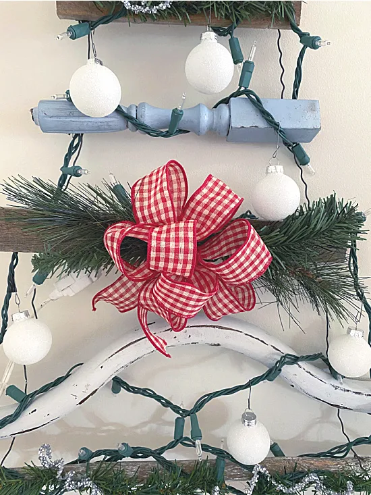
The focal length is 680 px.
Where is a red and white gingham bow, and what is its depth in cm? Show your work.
Location: (185, 252)
Endpoints: (162, 352), (208, 176)
Size in the image = sqrt((208 - 162)^2 + (352 - 176)^2) = 182 px
Physical size ≈ 16.4 cm
Distance = focal length * physical size / size in the image = 680 * 16.4 / 182 = 61.3 cm
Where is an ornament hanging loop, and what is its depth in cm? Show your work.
Location: (276, 148)
Endpoints: (274, 164), (280, 123)
Size in the image = sqrt((280 - 274)^2 + (164 - 123)^2) = 41 px
Physical size ≈ 4.2 cm
Distance = focal length * physical size / size in the image = 680 * 4.2 / 41 = 69.7 cm
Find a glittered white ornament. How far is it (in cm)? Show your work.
Location: (209, 65)
Endpoints: (209, 31), (209, 94)
Size in the image = 94 - 31 = 63 px
Physical size ≈ 5.8 cm
Distance = focal length * physical size / size in the image = 680 * 5.8 / 63 = 62.6 cm
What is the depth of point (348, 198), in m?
0.720
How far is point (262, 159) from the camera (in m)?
0.711
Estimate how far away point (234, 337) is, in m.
0.705
